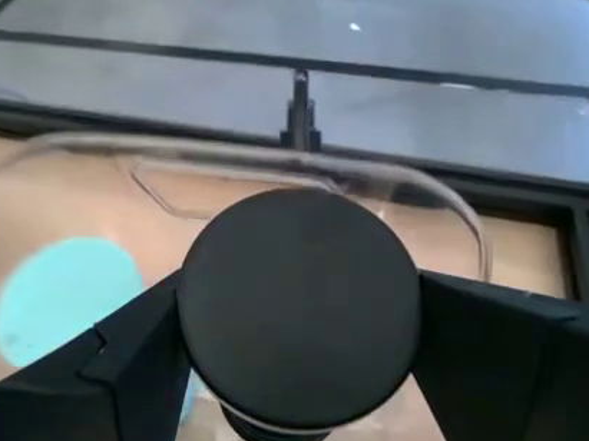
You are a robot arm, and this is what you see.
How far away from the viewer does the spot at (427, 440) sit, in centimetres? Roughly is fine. Approximately 21 centimeters.
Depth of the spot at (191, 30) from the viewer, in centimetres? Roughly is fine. It's roughly 169 centimeters from the lens.
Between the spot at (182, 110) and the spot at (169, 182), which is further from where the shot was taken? The spot at (182, 110) is the farther one.
